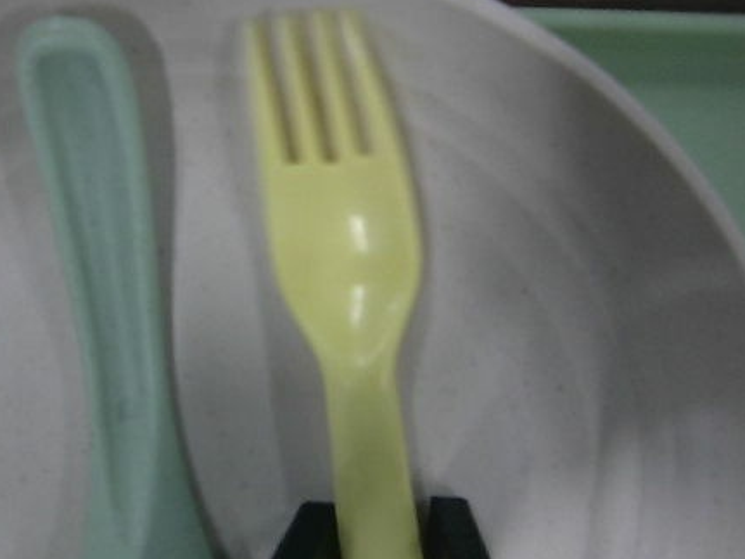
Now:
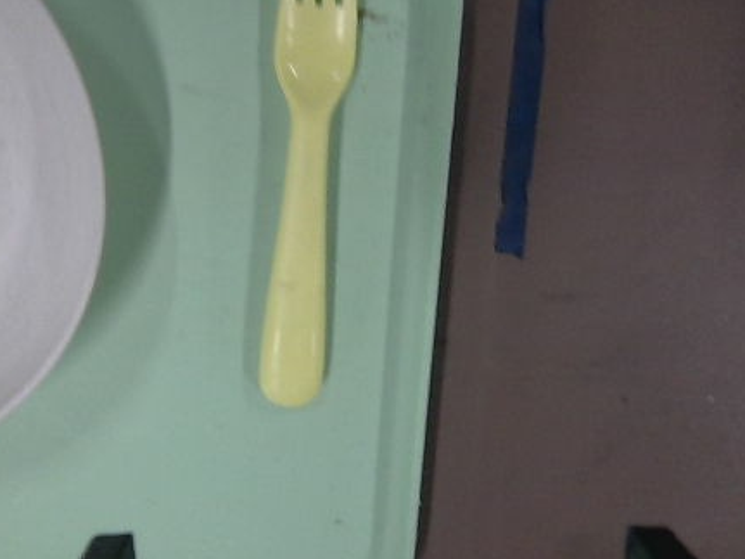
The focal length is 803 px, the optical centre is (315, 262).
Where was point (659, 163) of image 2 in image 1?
out of view
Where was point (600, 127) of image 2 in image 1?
out of view
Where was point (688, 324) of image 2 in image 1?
out of view
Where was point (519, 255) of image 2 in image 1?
out of view
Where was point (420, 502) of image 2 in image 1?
out of view
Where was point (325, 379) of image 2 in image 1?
out of view
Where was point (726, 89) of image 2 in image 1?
out of view
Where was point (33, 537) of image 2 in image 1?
out of view
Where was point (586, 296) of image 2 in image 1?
out of view
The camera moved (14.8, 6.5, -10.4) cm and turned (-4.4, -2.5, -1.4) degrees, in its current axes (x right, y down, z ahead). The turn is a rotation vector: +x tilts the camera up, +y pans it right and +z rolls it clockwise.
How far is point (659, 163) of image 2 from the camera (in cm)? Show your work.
In image 1: out of view, so can't triangulate
Depth ≈ 26.6 cm
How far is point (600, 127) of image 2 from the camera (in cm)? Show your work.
In image 1: out of view, so can't triangulate
Depth ≈ 26.3 cm
